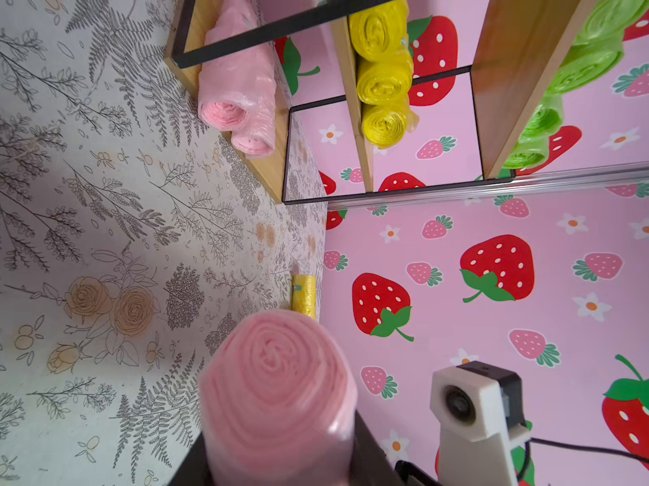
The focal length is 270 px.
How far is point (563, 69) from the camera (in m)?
0.253
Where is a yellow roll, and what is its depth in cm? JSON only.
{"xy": [378, 24], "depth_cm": 22.7}
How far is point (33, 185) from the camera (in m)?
0.166
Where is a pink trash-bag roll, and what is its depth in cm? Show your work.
Position in the image: (278, 393)
Opposite edges: (199, 397), (356, 397)
Apparent size = 356 - 199 = 157 px
Physical size ≈ 4.5 cm
Distance = focal length · physical size / apparent size = 270 · 4.5 / 157 = 7.7 cm
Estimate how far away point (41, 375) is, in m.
0.166
